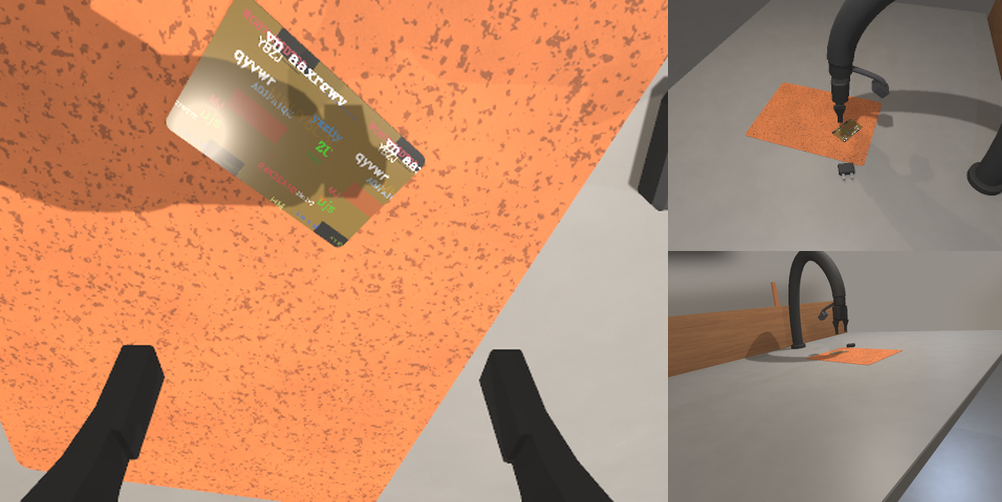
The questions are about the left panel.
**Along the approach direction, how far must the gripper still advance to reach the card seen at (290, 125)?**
About 3.7 in along the axis.

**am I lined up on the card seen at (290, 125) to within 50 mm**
Yes

